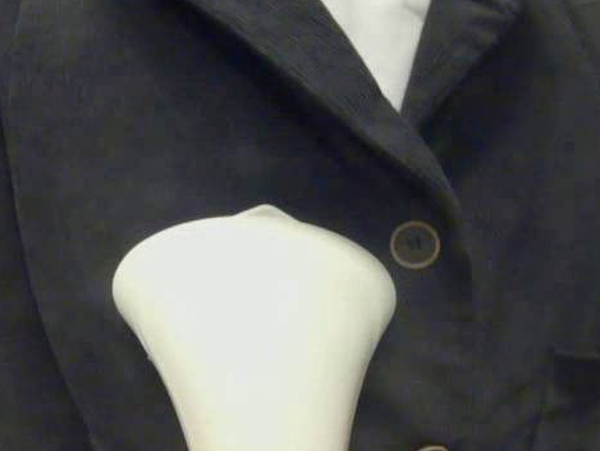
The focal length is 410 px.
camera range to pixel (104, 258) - 15.3 cm
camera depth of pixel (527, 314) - 17.8 cm
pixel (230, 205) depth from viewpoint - 15.4 cm
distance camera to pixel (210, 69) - 15.7 cm
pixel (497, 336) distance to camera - 17.6 cm
